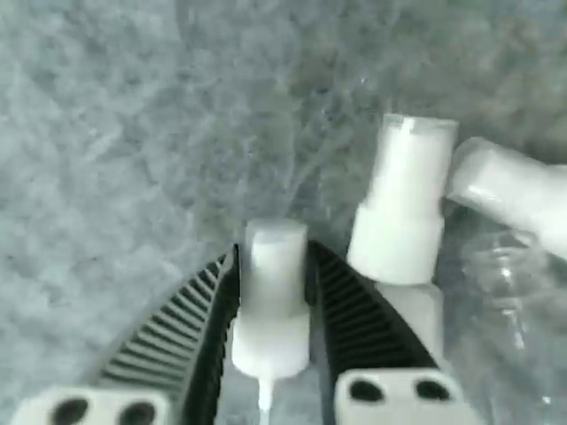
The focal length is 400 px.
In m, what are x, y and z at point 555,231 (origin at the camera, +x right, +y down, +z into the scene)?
(0.070, 0.004, 0.103)

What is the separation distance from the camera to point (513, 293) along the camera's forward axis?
4.70 inches

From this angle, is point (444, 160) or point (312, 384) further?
point (312, 384)

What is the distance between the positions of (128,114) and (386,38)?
7.4 centimetres

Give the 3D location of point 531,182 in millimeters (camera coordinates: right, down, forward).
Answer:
(62, -9, 100)

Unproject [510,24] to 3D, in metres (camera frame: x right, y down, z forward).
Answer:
(0.060, -0.051, 0.106)

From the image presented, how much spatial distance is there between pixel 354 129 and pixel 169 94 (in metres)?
0.05

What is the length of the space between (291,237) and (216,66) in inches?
2.02

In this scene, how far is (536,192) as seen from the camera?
0.10m

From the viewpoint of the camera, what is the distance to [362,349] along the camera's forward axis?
3.42 inches

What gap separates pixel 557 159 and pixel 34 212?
0.15m

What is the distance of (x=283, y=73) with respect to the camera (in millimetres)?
110

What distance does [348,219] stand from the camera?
11.8 cm

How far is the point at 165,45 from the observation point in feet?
0.35

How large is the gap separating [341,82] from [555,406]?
124 mm

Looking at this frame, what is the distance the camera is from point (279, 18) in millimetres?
106

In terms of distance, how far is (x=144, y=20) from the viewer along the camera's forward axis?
0.11 m

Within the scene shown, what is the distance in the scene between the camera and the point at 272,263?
11.4 cm
